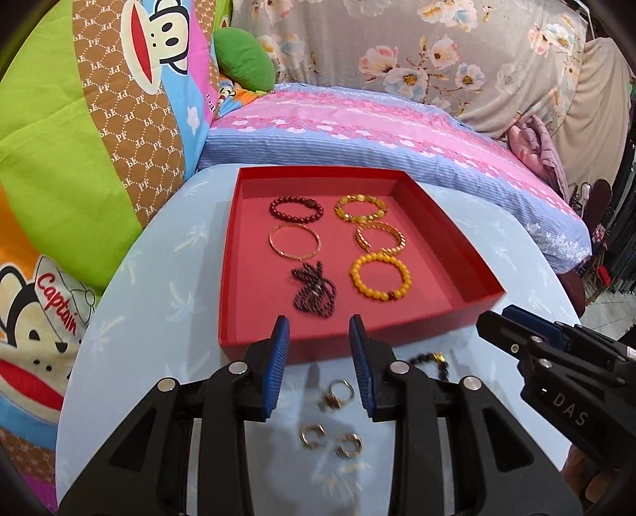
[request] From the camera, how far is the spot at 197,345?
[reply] 17.4 cm
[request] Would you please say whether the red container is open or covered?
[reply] It's open.
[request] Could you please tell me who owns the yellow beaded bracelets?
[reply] Sorry, the photo can't show that.
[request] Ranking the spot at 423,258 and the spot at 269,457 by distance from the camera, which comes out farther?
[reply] The spot at 423,258
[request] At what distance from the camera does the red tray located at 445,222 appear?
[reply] 25.9 cm
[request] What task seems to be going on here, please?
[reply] Apparently sorting jewellery into a tray.
